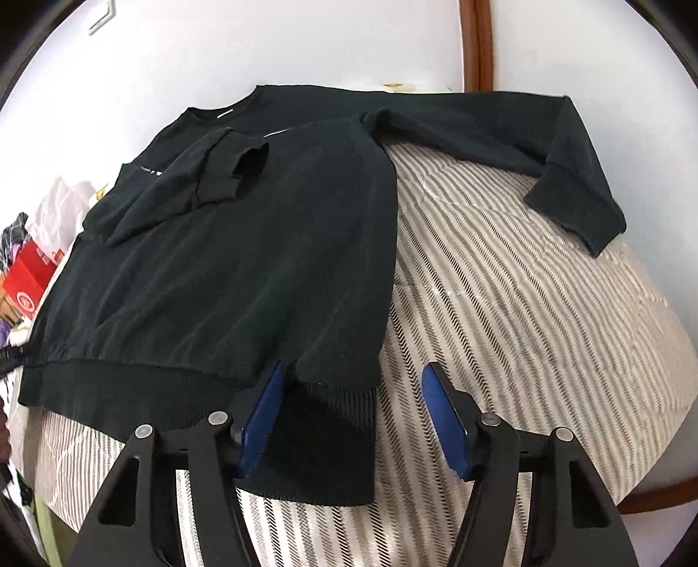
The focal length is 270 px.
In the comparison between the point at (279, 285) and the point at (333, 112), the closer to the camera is the point at (279, 285).
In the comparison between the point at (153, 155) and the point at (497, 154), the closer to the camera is the point at (497, 154).
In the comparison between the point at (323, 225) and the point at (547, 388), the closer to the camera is the point at (547, 388).
